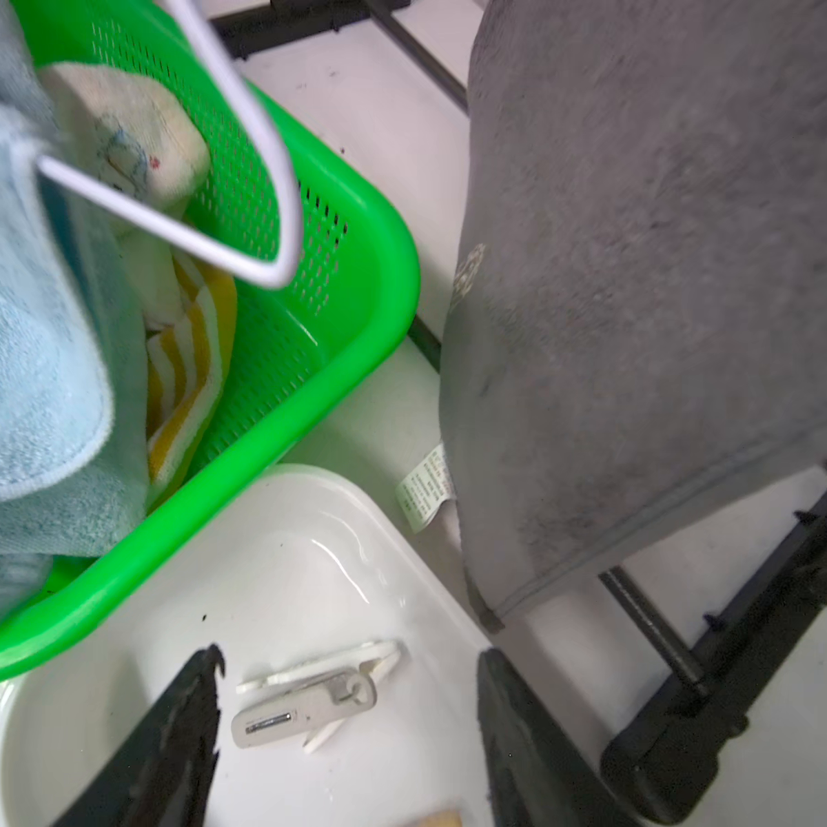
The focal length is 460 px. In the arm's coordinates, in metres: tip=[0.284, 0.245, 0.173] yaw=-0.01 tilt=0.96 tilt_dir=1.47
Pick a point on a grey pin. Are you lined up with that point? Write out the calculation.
Grey pin: at (304, 708)
Where the gripper would land if it went straight down: (311, 675)
Gap right in the image ≈ -0.004 m
Gap up in the image ≈ -0.012 m
Image right, in the arm's axes = (cos(yaw), sin(yaw)) = (cos(-0.01), sin(-0.01)) = (1.000, -0.010)
Image up, in the arm's axes = (-sin(yaw), cos(yaw)) = (0.010, 1.000)
Move = gap right * image right + gap up * image up = -0.004 * (1.000, -0.010) + (-0.012) * (0.010, 1.000) = (-0.004, -0.012) m
Goal = tip + move = (0.284, 0.245) + (-0.004, -0.012) = (0.280, 0.233) m
Length of the move = sqrt((-0.004)^2 + (-0.012)^2) = 0.013 m
Lined up (within 0.02 m)? 0.013 < 0.02, so yes
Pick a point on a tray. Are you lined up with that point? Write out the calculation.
Tray: at (262, 557)
Where the gripper would land if it went straight down: (311, 675)
Gap right in the image ≈ -0.029 m
Gap up in the image ≈ 0.052 m
Image right, in the arm's axes = (cos(yaw), sin(yaw)) = (cos(-0.01), sin(-0.01)) = (1.000, -0.010)
Image up, in the arm's axes = (-sin(yaw), cos(yaw)) = (0.010, 1.000)
Move = gap right * image right + gap up * image up = -0.029 * (1.000, -0.010) + 0.052 * (0.010, 1.000) = (-0.028, 0.052) m
Goal = tip + move = (0.284, 0.245) + (-0.028, 0.052) = (0.256, 0.297) m
Length of the move = sqrt((-0.028)^2 + 0.052^2) = 0.059 m
Lined up (within 0.02 m)? 0.059 >= 0.02, so no
